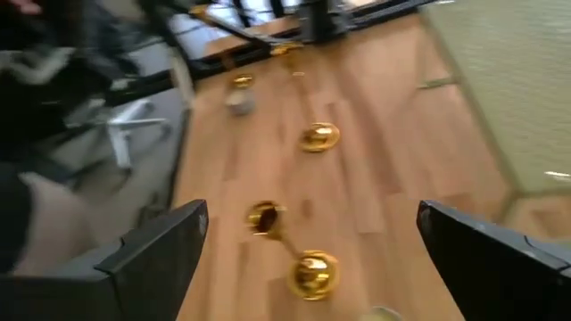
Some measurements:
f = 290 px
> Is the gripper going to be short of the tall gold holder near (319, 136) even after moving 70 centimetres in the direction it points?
No.
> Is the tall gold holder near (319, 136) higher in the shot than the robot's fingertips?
Yes.
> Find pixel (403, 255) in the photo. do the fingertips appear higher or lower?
Higher.
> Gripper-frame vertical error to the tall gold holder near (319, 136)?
8.8 centimetres down.
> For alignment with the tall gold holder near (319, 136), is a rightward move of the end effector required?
Yes.
